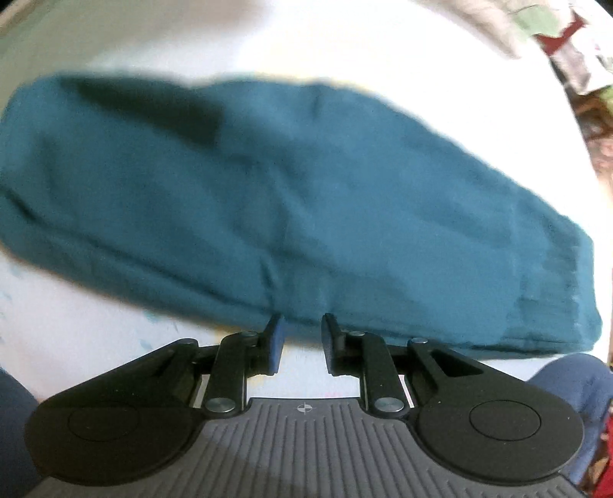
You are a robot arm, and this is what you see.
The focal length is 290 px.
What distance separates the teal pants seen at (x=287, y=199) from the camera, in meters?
It's roughly 0.216 m from the lens.
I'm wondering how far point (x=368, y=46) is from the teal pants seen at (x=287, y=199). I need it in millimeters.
Just about 268 mm.
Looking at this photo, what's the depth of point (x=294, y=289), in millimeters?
Roughly 211 mm.
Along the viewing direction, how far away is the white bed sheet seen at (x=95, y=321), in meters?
Looks like 0.169 m.
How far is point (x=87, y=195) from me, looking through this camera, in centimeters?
Its depth is about 17.5 cm.
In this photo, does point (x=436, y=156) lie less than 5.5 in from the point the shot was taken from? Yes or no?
No.
